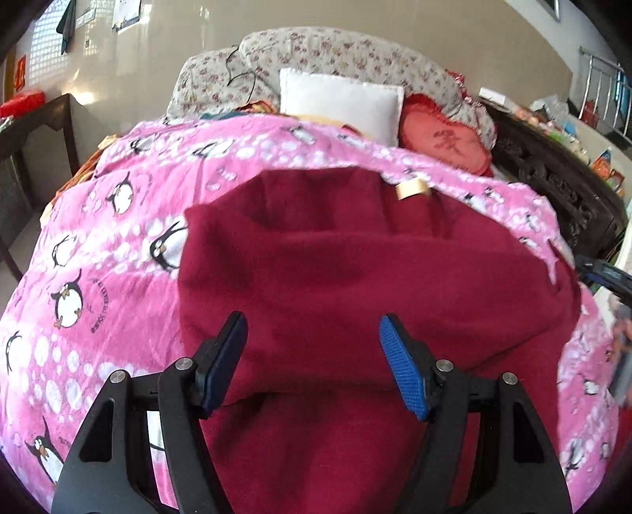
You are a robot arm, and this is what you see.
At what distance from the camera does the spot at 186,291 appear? I'd estimate 14.2 centimeters.
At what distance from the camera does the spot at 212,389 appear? I'd estimate 6.6 centimeters.
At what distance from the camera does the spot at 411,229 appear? I'd estimate 20.2 centimeters.
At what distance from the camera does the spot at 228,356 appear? I'd estimate 8.4 centimeters.
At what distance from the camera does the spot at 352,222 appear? I'd estimate 20.0 centimeters.
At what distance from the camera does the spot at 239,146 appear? I'd estimate 24.1 centimeters.
